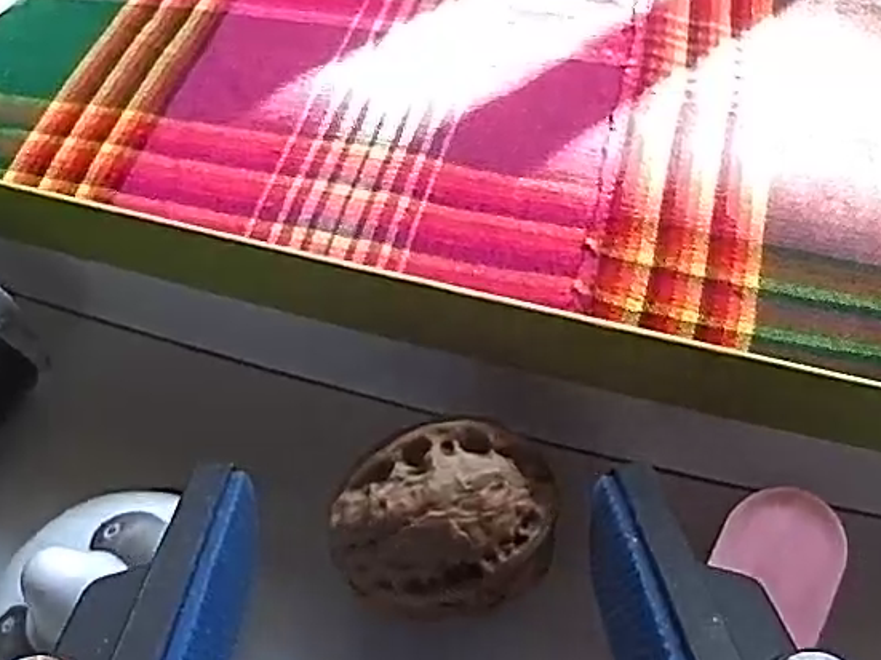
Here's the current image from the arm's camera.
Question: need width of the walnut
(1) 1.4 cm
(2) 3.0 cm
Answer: 2

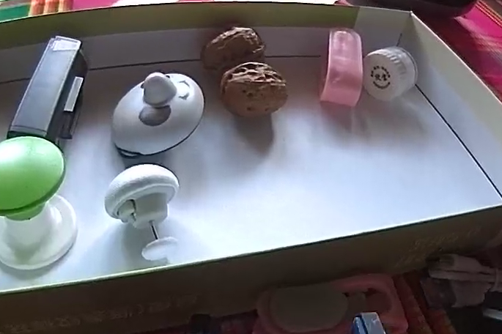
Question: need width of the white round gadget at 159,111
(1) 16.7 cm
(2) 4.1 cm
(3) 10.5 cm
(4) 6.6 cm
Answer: 2

